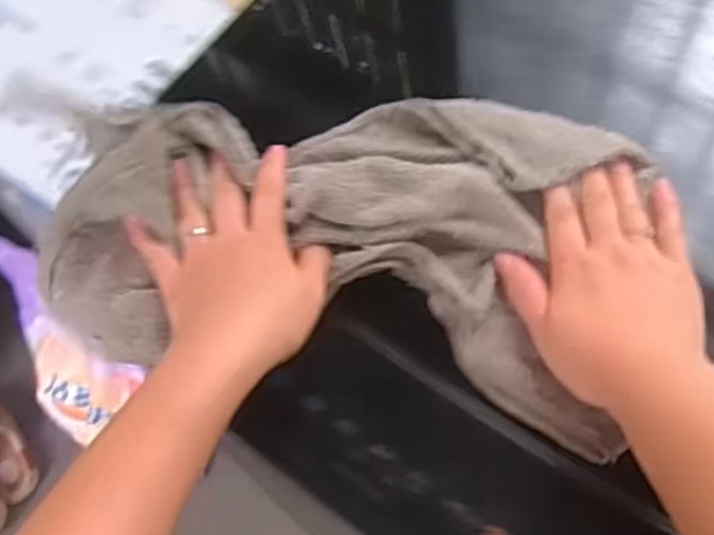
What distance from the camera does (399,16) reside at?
5.761 feet

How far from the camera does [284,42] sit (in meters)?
2.113

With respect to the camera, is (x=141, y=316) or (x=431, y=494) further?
(x=141, y=316)

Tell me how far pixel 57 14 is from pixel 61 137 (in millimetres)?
116

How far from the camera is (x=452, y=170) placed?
48.1 centimetres

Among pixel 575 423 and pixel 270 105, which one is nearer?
pixel 575 423

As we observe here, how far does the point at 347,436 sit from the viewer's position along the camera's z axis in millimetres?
451

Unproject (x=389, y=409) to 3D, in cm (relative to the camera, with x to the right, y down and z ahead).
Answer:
(1.8, 8.0, 45.0)

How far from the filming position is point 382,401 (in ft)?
1.485

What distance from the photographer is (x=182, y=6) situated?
0.671 meters

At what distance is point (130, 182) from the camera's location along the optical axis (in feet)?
1.605

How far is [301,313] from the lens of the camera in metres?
0.445

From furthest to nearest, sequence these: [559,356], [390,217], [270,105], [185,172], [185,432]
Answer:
[270,105], [185,172], [390,217], [559,356], [185,432]

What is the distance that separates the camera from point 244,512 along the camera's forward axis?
1292 millimetres

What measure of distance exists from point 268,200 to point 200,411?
0.157 m

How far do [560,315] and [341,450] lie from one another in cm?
14.3

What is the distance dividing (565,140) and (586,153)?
0.017m

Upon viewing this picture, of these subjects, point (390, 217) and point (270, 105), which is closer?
point (390, 217)

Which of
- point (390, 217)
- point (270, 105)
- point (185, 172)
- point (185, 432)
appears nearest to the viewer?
point (185, 432)

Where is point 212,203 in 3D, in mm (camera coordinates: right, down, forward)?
(-90, -40, 499)

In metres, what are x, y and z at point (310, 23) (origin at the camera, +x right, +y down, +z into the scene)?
(-0.119, -0.626, 2.056)

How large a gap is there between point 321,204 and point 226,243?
0.061 meters

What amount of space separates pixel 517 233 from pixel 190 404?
8.30 inches
